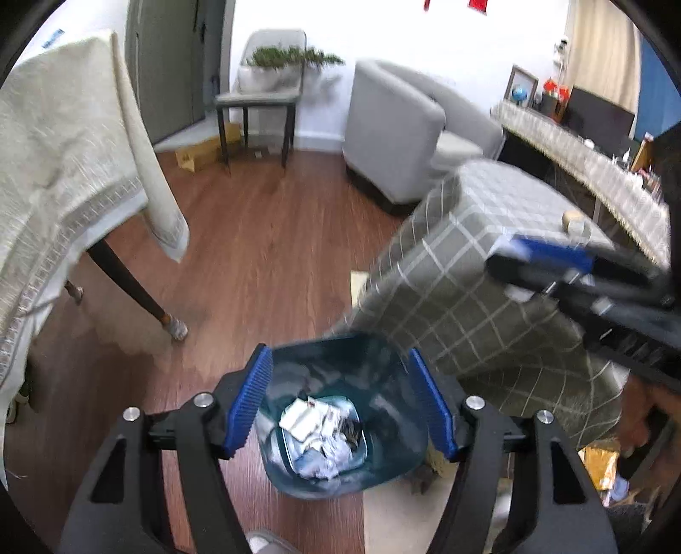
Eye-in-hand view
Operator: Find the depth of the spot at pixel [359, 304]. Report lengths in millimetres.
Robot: 351 millimetres
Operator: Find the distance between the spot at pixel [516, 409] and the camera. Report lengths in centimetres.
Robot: 20.5 centimetres
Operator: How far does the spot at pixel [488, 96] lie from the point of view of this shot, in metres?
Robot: 1.187 metres
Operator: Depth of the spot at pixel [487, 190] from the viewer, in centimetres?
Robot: 27.5 centimetres
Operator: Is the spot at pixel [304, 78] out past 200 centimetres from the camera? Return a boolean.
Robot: False
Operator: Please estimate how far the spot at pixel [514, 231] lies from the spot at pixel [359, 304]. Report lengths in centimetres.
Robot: 21.7 centimetres
